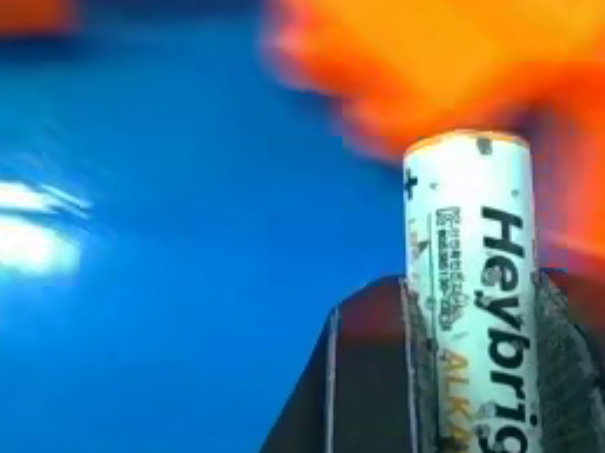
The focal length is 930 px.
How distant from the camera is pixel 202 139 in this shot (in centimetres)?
13.5

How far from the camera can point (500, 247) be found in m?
0.096

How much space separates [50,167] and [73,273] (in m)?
0.016

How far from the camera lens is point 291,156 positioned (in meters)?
0.134

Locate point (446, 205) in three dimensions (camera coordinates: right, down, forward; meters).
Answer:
(0.015, -0.002, 0.098)

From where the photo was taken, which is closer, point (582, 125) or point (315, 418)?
point (315, 418)

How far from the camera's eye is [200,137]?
13.5cm

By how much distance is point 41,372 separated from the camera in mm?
122

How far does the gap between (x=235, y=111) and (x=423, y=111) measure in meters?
0.029

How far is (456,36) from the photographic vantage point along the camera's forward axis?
0.417 feet

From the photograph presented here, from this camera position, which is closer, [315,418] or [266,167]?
[315,418]

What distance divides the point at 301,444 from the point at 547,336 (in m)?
0.030

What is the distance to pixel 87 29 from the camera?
0.140 m

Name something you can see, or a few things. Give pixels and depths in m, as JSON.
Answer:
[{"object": "white battery", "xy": [479, 369], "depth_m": 0.091}]

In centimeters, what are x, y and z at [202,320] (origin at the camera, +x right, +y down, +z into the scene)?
(-1.3, 1.3, 12.6)

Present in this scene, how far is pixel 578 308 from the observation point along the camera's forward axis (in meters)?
0.085
